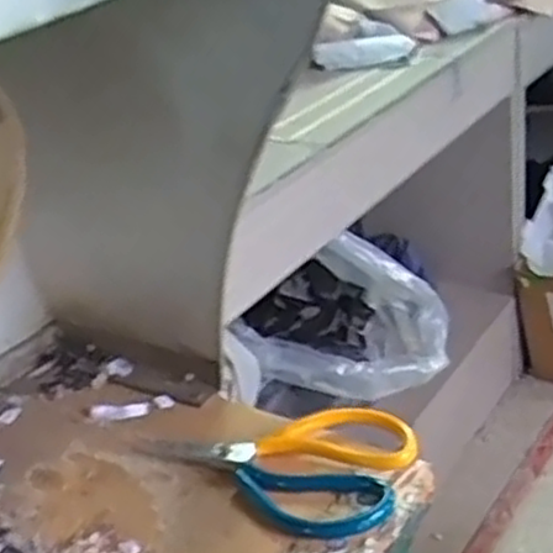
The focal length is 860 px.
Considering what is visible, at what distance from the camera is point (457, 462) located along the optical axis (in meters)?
1.798

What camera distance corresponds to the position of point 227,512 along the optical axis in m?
0.528

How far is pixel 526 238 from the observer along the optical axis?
176.8 cm

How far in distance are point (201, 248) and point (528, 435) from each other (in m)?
1.387

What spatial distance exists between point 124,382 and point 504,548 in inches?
39.82

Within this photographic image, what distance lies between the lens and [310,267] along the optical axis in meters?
1.367

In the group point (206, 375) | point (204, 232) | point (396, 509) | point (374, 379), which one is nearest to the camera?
point (396, 509)

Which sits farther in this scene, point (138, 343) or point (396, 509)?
point (138, 343)

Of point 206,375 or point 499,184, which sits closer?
point 206,375

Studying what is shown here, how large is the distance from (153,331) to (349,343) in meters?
0.708

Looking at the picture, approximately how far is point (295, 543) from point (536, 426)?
1428mm

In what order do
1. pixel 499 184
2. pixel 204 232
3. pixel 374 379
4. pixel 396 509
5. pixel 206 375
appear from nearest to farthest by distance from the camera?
pixel 396 509, pixel 204 232, pixel 206 375, pixel 374 379, pixel 499 184

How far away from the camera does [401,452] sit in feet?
1.762

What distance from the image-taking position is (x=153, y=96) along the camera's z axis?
1.790ft

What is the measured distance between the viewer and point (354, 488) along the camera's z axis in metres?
0.520

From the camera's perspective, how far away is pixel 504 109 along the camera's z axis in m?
1.650

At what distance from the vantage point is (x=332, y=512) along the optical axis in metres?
0.519

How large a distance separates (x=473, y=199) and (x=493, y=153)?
10.4 centimetres

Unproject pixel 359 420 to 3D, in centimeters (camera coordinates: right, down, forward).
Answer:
(5.5, 9.6, 57.3)

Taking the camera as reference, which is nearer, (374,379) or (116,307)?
(116,307)

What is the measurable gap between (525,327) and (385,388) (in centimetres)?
65.9

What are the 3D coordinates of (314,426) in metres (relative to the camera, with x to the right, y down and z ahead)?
(0.024, 0.100, 0.574)

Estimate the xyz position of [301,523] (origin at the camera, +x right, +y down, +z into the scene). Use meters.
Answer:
(0.014, 0.146, 0.500)
